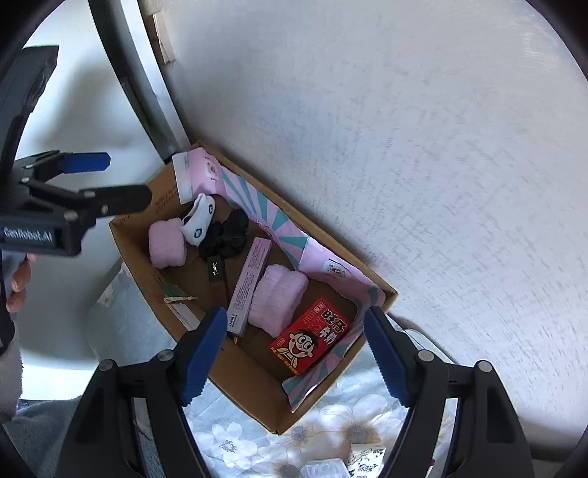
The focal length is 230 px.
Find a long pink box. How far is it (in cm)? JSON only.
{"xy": [250, 285], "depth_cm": 26.4}
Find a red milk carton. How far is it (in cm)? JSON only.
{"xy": [311, 338], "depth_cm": 22.2}
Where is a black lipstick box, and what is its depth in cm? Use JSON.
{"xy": [215, 270], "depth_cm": 27.6}
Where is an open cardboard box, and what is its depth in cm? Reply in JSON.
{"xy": [243, 379], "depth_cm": 18.5}
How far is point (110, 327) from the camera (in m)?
0.253
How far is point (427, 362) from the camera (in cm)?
6.2
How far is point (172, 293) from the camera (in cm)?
24.1
